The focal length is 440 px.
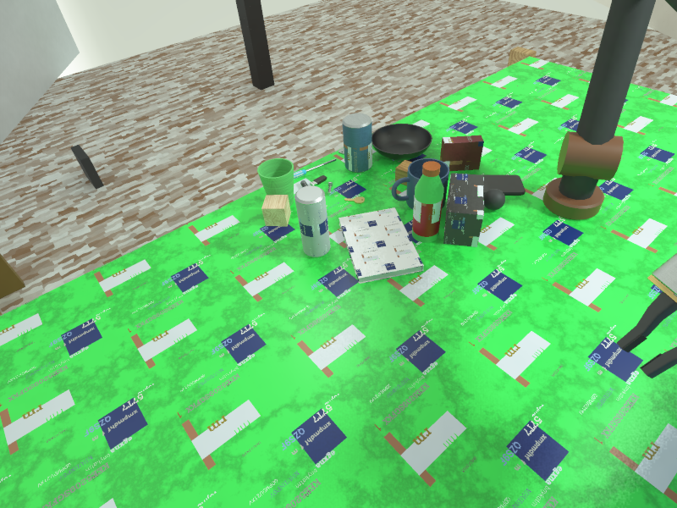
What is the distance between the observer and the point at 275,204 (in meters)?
0.891

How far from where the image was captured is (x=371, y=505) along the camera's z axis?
0.523m

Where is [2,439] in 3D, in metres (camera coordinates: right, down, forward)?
(-0.471, 0.260, 0.614)

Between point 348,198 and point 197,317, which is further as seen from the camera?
point 348,198

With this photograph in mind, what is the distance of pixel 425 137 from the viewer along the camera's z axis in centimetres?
108.5

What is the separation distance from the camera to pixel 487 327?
0.697 meters

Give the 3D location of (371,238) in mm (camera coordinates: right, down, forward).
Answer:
(63, -30, 845)

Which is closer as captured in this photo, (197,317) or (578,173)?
(197,317)

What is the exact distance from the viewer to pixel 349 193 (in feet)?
3.216

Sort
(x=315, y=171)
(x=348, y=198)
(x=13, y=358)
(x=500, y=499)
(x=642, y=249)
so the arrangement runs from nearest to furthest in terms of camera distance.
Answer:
(x=500, y=499), (x=13, y=358), (x=642, y=249), (x=348, y=198), (x=315, y=171)

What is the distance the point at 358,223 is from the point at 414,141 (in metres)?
0.349

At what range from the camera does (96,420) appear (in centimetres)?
62.6

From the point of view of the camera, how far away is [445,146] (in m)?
0.971

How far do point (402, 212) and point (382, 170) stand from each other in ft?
0.535

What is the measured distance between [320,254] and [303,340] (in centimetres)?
18.9

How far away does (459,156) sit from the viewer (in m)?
0.989

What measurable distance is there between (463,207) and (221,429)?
21.28 inches
